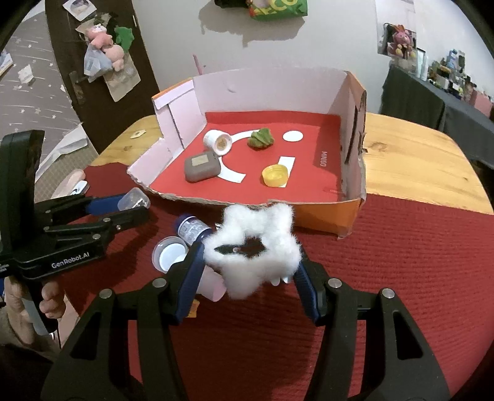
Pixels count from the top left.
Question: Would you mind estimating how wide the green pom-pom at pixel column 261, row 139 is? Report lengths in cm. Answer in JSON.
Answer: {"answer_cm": 3.9}

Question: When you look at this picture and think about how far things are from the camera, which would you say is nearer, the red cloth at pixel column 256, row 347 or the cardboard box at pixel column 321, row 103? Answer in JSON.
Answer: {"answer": "red cloth"}

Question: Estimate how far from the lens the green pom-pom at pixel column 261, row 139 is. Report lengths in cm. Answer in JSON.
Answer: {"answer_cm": 26.4}

